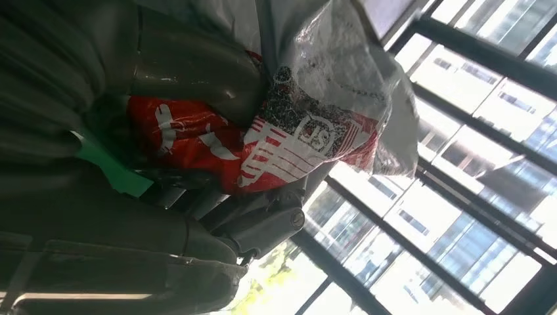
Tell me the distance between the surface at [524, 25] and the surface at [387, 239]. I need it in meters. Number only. 2.0
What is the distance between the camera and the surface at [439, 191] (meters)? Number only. 2.1
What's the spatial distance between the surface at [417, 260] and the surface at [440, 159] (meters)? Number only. 0.8
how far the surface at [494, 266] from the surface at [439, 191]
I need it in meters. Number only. 0.6
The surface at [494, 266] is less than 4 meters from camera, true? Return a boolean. true
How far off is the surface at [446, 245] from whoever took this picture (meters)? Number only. 2.0
